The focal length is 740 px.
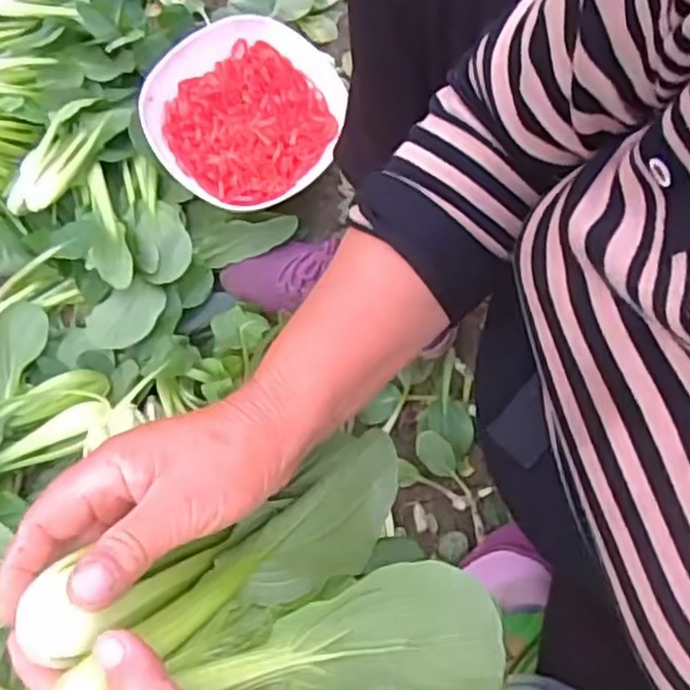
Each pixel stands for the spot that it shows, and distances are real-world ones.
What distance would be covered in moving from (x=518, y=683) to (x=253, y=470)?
211 mm

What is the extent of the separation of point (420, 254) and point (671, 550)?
177 mm

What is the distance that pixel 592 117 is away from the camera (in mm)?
312

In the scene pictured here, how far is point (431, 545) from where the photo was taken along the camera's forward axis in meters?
0.701

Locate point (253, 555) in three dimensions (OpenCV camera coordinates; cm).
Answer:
(-4.6, 10.5, 36.9)

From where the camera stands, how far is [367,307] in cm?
36.1

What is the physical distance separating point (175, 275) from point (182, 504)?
415mm

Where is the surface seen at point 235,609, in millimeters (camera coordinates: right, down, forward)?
(-52, 124, 347)

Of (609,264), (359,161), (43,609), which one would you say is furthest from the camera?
(359,161)

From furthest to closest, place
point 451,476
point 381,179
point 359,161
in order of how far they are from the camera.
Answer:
point 451,476 > point 359,161 > point 381,179

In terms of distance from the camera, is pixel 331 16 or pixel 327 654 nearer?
pixel 327 654

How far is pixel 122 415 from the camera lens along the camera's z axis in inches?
25.75

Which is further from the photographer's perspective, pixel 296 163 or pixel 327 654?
pixel 296 163

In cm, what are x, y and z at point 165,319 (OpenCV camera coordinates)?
(-17.4, -2.5, 70.4)

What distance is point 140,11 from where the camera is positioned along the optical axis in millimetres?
861

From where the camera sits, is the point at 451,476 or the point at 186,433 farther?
the point at 451,476

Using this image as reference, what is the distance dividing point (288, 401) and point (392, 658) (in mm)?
124

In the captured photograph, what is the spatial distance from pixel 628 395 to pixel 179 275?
1.636 feet

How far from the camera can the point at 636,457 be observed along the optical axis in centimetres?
30.1

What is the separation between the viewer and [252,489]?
336 mm

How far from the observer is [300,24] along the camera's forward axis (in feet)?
2.794

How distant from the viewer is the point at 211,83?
2.554 feet

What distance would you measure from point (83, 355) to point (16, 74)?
11.67 inches
